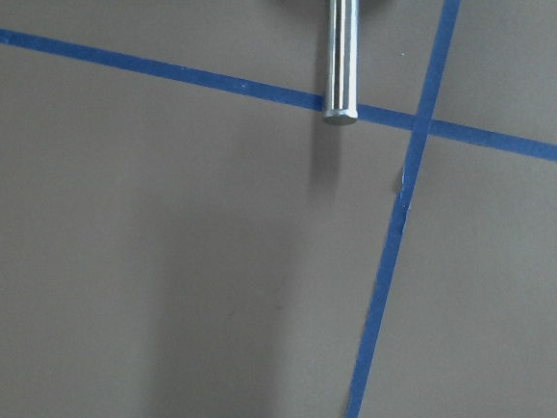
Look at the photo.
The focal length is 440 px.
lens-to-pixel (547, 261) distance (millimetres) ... 280
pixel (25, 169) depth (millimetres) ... 310
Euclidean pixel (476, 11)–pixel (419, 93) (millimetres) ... 62
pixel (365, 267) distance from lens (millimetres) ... 291
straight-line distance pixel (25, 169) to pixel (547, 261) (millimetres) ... 353
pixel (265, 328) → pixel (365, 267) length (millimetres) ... 78
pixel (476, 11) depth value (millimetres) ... 279
